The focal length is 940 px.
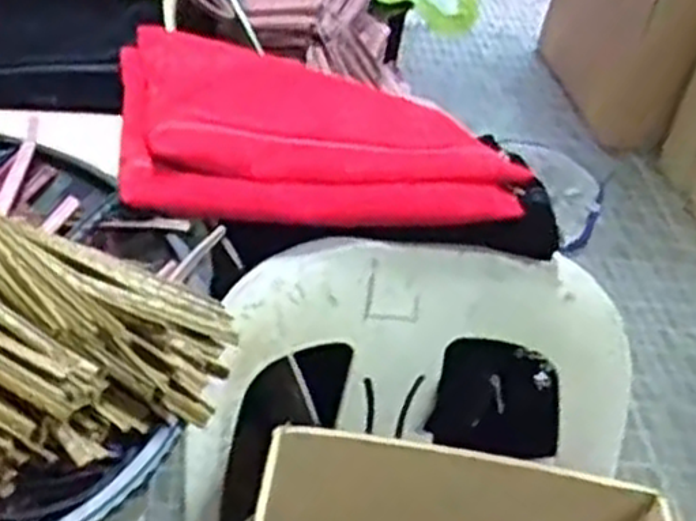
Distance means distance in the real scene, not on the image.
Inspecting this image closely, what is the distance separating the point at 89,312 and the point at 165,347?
5.3 centimetres

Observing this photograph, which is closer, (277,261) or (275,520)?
(277,261)

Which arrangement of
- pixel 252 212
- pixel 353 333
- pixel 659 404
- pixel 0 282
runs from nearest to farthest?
1. pixel 0 282
2. pixel 252 212
3. pixel 353 333
4. pixel 659 404

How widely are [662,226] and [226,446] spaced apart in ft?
5.411

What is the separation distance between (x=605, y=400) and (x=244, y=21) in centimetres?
61.7

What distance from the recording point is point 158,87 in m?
0.797

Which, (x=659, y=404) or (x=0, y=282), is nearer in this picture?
(x=0, y=282)

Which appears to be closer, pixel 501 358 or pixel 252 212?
pixel 252 212

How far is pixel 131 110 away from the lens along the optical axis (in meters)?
0.782

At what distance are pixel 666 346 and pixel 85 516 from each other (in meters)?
1.598

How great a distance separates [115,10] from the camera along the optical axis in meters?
0.964

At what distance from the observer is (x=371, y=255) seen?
2.536ft

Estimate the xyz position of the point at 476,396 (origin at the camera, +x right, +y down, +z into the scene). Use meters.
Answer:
(0.116, 0.125, 0.874)

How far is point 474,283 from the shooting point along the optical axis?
2.662 ft

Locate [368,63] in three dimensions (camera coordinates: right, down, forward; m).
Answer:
(0.028, -0.275, 1.317)

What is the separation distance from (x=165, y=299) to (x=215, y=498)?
276 millimetres

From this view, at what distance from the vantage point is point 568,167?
2.363 metres

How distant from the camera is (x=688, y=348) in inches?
74.09

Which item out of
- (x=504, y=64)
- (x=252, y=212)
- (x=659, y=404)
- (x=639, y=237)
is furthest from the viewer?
(x=504, y=64)

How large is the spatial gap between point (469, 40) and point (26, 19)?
1.983 meters

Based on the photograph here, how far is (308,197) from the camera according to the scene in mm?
735

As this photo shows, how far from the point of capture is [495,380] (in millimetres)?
863

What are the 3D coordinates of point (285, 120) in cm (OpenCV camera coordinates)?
(-5.5, -12.3, 82.2)
